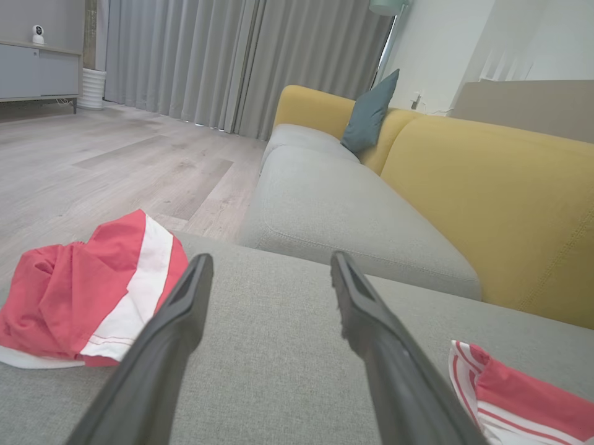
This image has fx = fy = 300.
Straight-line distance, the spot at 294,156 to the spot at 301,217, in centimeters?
66.5 centimeters
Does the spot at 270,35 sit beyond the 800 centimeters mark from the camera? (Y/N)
N
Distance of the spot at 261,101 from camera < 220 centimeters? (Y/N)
N
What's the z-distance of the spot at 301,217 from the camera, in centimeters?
69.9 centimeters
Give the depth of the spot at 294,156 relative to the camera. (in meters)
1.306 meters
